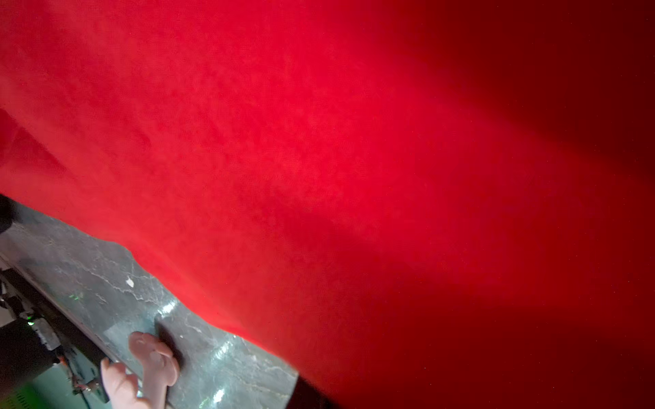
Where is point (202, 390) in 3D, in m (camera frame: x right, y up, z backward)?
(-0.089, -0.132, -0.168)

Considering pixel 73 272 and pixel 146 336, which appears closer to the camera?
pixel 146 336

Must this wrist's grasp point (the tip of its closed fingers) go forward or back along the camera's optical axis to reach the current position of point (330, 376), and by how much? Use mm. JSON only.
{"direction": "back", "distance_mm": 31}

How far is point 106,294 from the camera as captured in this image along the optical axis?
18.9cm

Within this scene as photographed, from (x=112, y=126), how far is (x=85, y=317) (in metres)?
0.24

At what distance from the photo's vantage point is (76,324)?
0.808 ft

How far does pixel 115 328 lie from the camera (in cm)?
20.4

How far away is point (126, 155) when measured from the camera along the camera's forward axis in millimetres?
97

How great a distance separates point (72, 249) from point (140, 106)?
0.19 metres

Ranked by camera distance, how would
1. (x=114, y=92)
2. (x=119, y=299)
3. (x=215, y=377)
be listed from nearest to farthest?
(x=114, y=92)
(x=215, y=377)
(x=119, y=299)

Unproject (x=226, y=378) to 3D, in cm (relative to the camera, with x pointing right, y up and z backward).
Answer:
(-6.3, -10.9, -14.8)

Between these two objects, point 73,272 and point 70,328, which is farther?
point 70,328

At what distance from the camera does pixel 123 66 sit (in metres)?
0.08

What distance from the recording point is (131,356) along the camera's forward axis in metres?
0.21

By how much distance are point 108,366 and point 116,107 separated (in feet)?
0.52

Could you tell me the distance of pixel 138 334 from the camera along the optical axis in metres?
0.16

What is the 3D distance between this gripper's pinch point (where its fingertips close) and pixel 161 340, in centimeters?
15.0

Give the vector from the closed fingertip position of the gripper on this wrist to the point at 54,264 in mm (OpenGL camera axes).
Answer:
(-258, -9, -126)

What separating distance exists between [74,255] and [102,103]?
176mm

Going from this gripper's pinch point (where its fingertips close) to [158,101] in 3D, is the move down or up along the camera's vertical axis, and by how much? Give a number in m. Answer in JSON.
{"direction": "up", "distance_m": 0.083}

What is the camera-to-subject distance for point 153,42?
75 millimetres

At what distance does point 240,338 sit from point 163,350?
0.07 metres

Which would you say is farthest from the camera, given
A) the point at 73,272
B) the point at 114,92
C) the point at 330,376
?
the point at 73,272

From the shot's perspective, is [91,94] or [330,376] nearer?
[330,376]

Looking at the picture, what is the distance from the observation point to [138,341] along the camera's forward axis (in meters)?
0.16

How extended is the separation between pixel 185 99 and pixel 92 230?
0.14 meters

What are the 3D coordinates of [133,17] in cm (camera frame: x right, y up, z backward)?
(-6.1, 5.5, -7.3)
